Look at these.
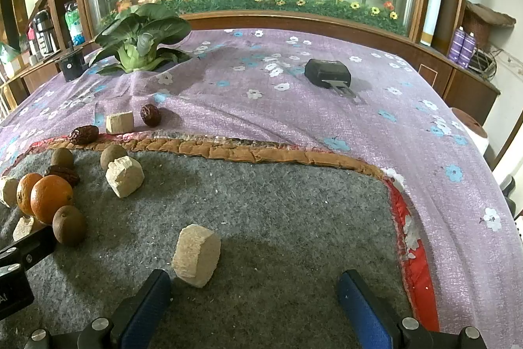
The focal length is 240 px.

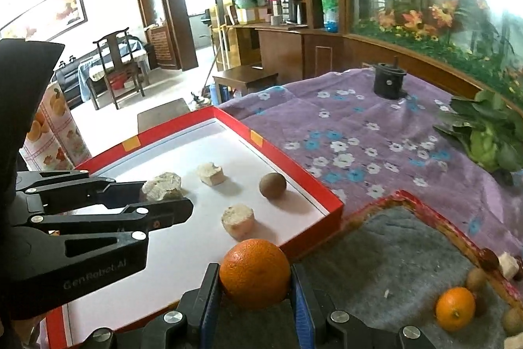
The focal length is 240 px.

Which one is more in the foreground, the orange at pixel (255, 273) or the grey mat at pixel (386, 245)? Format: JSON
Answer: {"result": "orange"}
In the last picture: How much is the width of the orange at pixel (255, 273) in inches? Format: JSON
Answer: {"result_in": 1.3}
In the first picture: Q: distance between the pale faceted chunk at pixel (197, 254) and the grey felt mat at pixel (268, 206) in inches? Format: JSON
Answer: {"result_in": 2.1}
